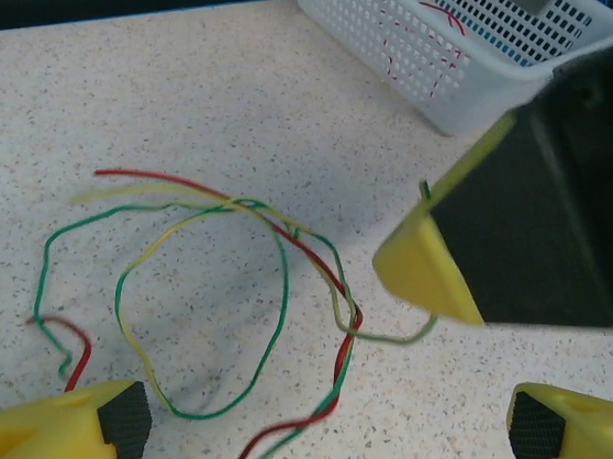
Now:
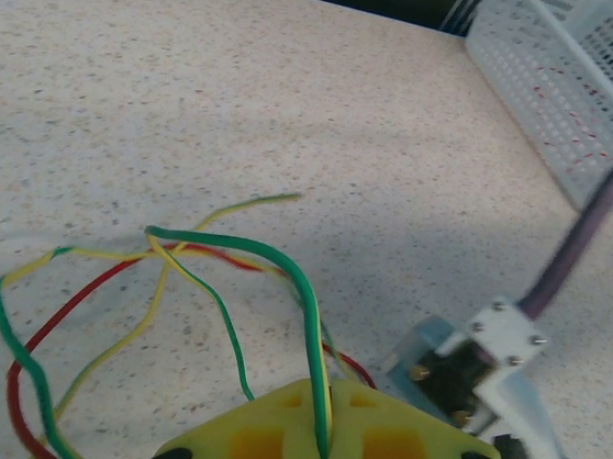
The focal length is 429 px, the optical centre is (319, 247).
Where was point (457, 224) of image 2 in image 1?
[302, 198]
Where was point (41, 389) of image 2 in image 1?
out of view
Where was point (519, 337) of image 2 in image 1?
moved
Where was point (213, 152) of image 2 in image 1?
[11, 221]
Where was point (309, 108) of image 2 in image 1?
[119, 136]
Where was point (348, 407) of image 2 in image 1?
on the gripper
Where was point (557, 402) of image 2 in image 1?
[432, 343]
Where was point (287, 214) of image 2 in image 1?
[101, 256]
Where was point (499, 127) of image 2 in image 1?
[347, 79]
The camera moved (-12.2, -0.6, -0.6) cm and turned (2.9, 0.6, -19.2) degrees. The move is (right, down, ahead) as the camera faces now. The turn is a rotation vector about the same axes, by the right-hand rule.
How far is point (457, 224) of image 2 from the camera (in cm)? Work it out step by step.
Same point in image 1: (302, 198)
Lens distortion: small
With the camera's turn undone = (302, 198) rotated by (-2.9, -0.6, 19.2) degrees = (311, 216)
Disparity in x = 311 - 457 = -146 px
Pixels from centre = 311 - 319 = -8 px
Depth = (focal length * move right - pixels from centre * move ahead) / disparity = (429 * (-12.2) - (-8) * (-0.6)) / (-146) = (-5233.8 - 4.8) / (-146) = -5238.6 / (-146) = 35.9 cm
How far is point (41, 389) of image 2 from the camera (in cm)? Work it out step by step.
Same point in image 1: out of view, so can't triangulate
Estimated depth: about 18.0 cm
